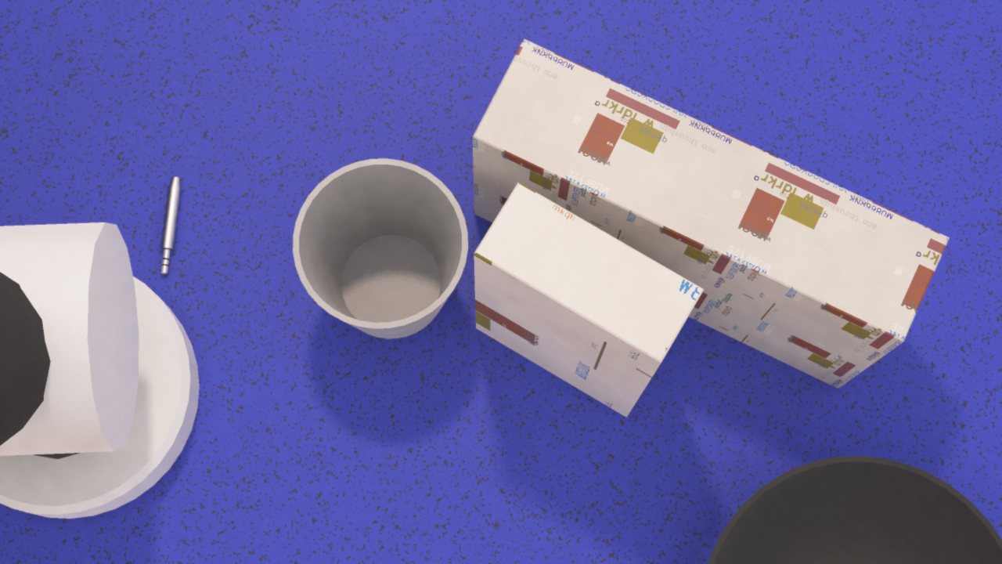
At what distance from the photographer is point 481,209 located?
2.891 feet

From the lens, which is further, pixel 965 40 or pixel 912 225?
pixel 965 40

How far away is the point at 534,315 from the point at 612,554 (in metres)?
0.167

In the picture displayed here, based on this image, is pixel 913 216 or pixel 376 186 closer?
pixel 376 186

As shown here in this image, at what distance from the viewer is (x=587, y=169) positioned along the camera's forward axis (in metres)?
0.757

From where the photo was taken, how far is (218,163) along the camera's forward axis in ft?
2.963

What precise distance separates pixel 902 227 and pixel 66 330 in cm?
38.2

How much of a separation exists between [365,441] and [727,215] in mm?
245

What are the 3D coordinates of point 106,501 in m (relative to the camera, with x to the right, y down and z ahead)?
(-0.204, 0.114, 0.830)

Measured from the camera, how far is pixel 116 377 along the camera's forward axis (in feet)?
2.374

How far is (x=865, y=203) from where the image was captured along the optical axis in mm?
755

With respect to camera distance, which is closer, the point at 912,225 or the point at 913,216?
the point at 912,225

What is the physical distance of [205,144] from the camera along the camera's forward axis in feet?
2.971

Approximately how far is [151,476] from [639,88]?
13.63 inches

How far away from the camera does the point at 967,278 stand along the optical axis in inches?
35.16

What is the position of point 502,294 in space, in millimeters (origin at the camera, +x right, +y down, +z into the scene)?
(1, 6, 759)

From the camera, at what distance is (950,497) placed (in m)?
0.826

